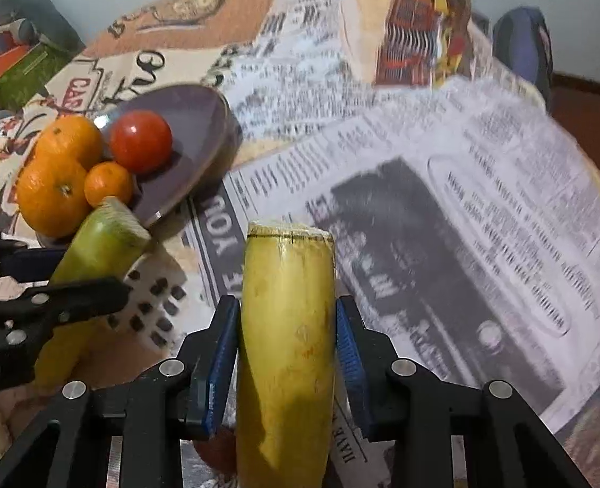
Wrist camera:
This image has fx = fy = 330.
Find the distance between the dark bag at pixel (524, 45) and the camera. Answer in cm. The camera's distance to the dark bag at pixel (524, 45) comes out to 81.1 centimetres.
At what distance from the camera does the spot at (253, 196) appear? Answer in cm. The spot at (253, 196) is at a depth of 20.7 centimetres.
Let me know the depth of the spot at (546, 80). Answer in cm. The distance from the camera to the spot at (546, 80) is 86.2 centimetres.
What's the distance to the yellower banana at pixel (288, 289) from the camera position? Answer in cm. The picture puts the yellower banana at pixel (288, 289) at a depth of 10.3 centimetres.
